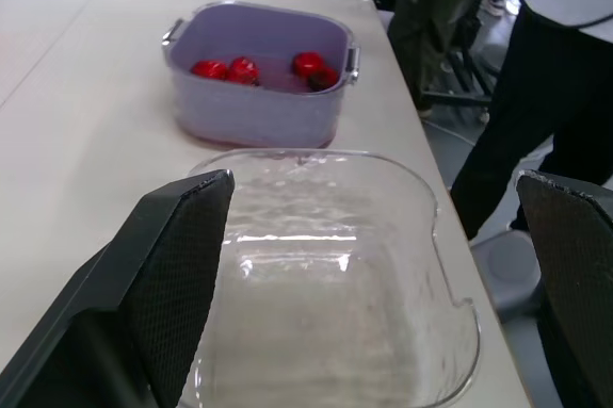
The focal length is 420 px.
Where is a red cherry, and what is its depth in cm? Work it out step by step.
Pixel: (213, 69)
Endpoints: (195, 67), (226, 71)
Span in pixels = √((226 - 195)² + (71 - 67)²) = 31 px
Actual span ≈ 2.8 cm
Depth = focal length · actual span / span in pixels = 420 · 2.8 / 31 = 37.9 cm
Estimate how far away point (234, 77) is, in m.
0.390
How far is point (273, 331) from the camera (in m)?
0.246
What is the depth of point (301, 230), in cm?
30.3
